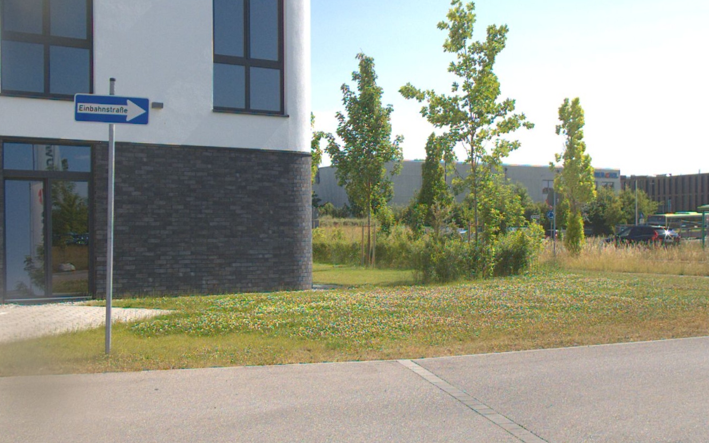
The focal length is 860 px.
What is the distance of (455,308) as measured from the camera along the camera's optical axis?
1355cm

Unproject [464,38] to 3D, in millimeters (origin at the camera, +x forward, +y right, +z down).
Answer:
(22091, 2802, -4447)

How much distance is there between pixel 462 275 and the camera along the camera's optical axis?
19654 millimetres

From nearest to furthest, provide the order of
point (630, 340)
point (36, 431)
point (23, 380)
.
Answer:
point (36, 431) → point (23, 380) → point (630, 340)

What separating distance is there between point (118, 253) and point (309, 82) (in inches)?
219

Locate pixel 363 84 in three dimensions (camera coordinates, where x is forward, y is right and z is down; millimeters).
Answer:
(28413, 292, -4312)

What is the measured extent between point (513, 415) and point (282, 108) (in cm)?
1261

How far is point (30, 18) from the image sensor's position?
52.8ft

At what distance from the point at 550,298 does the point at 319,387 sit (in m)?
7.62

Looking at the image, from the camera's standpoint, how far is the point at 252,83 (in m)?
18.6

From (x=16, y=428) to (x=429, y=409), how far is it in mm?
3297

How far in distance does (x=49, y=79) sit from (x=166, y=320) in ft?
19.4

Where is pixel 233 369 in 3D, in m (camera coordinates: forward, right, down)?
(8.82, -1.25, 1.44)

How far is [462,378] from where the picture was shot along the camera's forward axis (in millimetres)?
8468

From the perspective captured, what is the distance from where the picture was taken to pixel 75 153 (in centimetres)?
1627

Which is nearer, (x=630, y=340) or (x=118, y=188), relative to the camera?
(x=630, y=340)

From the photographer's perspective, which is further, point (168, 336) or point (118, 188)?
point (118, 188)

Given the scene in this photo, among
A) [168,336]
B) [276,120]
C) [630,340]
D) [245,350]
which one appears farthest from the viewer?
[276,120]

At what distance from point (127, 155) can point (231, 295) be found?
3276 mm

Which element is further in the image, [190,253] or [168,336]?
[190,253]

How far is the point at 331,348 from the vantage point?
10.1 meters

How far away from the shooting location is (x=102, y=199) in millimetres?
16354

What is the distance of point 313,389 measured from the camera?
7886 millimetres
